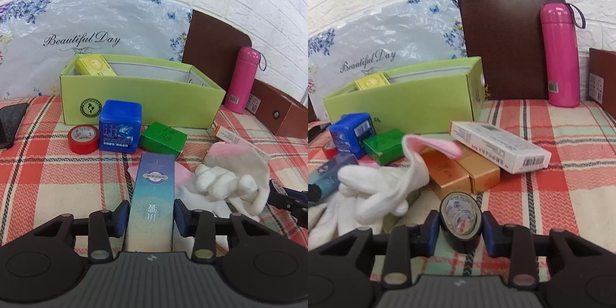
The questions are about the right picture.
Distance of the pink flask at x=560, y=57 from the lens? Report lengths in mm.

The depth is 335mm.

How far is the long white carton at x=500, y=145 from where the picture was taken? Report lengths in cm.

The camera is 21.7cm from the long white carton at x=500, y=145.

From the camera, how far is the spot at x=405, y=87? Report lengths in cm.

That's 30.4cm.

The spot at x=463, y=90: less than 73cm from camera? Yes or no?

Yes.

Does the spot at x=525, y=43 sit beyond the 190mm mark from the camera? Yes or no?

Yes.

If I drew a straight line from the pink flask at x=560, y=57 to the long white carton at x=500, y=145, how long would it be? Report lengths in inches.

Close to 9.6in.

